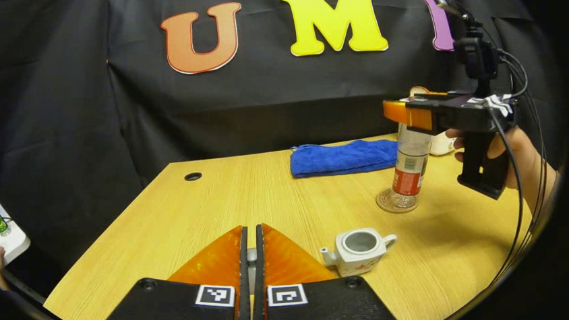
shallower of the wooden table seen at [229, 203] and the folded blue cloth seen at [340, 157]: the wooden table
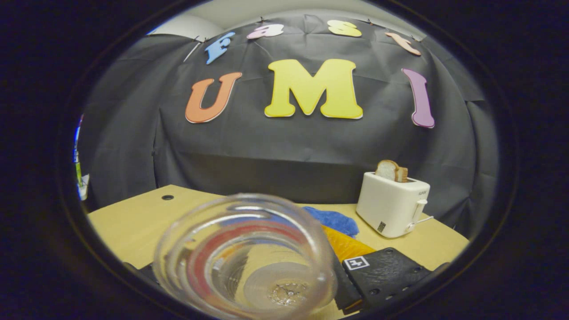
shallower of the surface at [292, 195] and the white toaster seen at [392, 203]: the white toaster seen at [392, 203]
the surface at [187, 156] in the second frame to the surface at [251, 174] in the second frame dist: 32 centimeters
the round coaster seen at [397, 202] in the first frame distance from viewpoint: 37 centimeters
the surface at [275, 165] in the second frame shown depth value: 54 centimeters
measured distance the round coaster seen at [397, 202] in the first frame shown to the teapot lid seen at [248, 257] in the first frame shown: 35 centimeters
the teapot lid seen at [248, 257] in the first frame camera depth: 11 centimeters
